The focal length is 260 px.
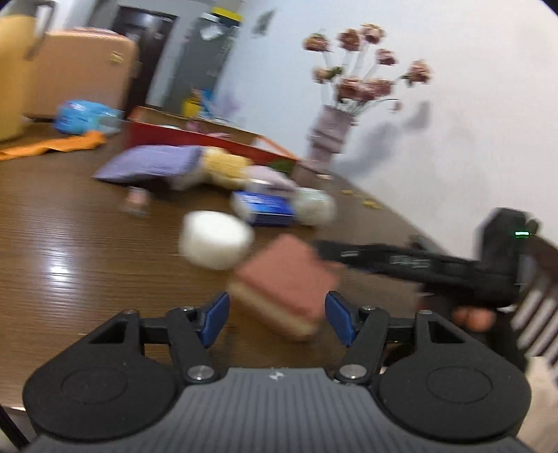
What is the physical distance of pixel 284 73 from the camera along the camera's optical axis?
152.7cm

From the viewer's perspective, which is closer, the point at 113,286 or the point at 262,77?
the point at 113,286

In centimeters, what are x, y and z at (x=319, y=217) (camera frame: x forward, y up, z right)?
(37.8, 2.2, 6.1)

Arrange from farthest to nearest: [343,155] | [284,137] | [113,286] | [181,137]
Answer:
1. [284,137]
2. [343,155]
3. [181,137]
4. [113,286]

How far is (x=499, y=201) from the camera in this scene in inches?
20.86

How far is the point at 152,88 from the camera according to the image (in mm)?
3630

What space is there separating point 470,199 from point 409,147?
28.9cm

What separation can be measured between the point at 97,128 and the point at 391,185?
892 millimetres

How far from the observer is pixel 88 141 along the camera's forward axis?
0.36 metres

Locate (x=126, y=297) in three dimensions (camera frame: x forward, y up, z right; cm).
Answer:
(15.8, -4.6, -10.7)

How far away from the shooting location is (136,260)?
19.4 cm

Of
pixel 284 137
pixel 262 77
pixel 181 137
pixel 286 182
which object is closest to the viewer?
pixel 181 137

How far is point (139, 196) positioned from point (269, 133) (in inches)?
58.25

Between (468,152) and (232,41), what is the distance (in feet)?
9.66

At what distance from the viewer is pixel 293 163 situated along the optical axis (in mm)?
492

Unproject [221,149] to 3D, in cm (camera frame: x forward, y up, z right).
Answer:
(38.6, 12.9, -8.8)

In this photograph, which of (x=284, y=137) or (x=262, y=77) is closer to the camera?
(x=284, y=137)

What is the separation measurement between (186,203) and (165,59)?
4.64 meters

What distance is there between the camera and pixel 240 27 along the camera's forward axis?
7.766ft

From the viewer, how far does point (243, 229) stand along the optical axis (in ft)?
0.81

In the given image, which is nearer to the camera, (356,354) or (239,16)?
(356,354)

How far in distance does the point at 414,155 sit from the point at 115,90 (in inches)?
35.87

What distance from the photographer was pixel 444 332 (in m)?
0.08
